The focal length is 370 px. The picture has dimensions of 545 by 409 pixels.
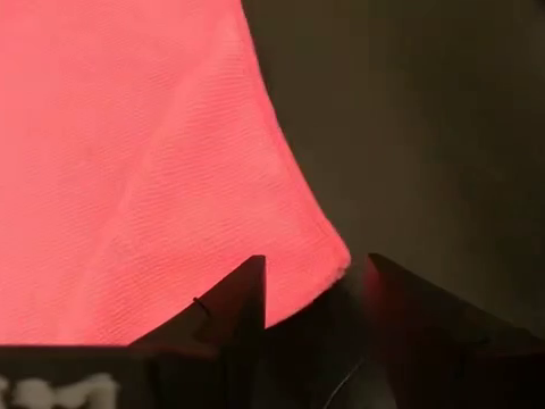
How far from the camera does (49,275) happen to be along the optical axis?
154mm

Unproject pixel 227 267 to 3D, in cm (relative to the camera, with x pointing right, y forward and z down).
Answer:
(-1.8, 14.8, 2.5)

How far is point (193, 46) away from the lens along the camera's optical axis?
178mm

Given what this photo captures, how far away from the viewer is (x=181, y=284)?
14.7 centimetres

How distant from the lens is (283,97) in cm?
16.8

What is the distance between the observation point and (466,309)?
0.227 feet

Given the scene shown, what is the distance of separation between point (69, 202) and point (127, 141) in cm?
3.7

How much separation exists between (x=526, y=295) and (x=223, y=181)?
5.10 inches

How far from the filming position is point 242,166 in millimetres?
160

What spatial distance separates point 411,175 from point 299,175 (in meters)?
0.05

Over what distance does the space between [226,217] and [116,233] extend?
0.05 metres

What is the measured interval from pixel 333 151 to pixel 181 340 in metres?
0.12

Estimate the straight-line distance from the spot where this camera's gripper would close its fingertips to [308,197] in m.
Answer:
0.05

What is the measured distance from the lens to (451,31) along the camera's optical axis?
6.74 inches

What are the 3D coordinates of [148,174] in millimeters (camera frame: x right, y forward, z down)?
(-54, 161, -13)

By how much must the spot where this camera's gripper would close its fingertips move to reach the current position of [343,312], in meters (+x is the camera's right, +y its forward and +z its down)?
(0.015, 0.034, 0.023)

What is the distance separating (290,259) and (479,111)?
0.348 ft

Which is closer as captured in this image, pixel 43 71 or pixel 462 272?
pixel 462 272

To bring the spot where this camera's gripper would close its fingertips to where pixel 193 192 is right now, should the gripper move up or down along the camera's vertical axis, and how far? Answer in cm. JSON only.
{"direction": "up", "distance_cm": 2.5}

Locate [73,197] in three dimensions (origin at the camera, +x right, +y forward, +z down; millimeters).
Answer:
(-88, 162, -3)

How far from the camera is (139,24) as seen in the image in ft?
0.60

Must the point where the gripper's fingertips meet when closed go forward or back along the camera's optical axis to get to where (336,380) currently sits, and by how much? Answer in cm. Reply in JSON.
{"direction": "forward", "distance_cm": 2.8}

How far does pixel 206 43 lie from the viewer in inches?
7.00
